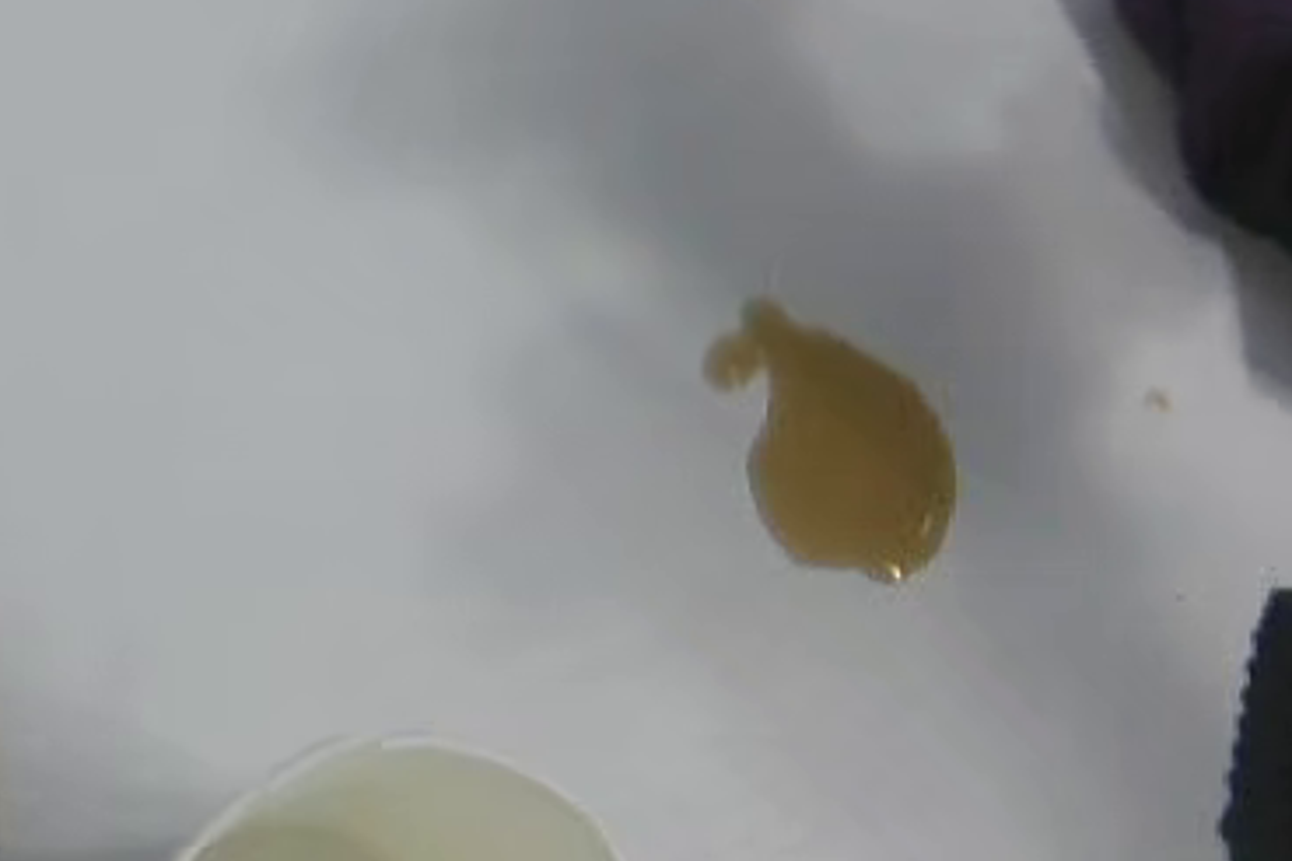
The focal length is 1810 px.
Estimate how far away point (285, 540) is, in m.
0.30
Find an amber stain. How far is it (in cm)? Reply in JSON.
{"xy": [852, 463], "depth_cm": 35.0}
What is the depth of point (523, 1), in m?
0.35
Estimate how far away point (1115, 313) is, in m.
0.39
